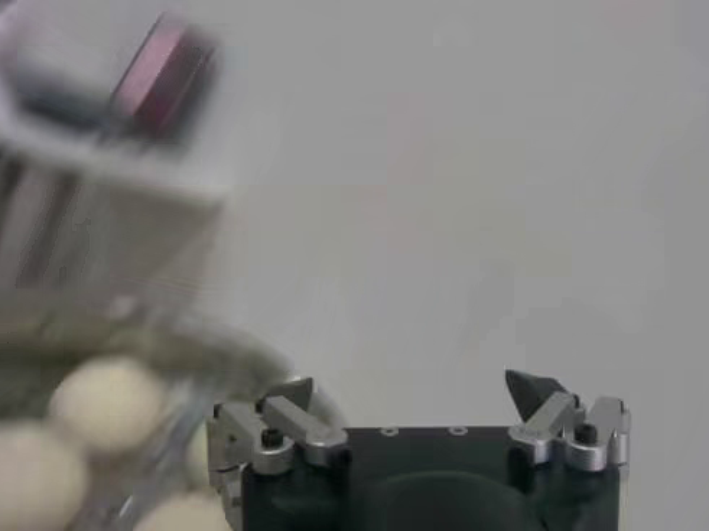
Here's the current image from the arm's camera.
Question: Could you estimate how far point <409, 97> is from the camera (millimeters)? Number only.
Answer: 695

Question: Distance, point <360, 198> to point <465, 217> (millimeters)? Number only.
Answer: 190

Question: Point <25, 136> and point <409, 97>: distance (millimeters)? Number only.
Answer: 573

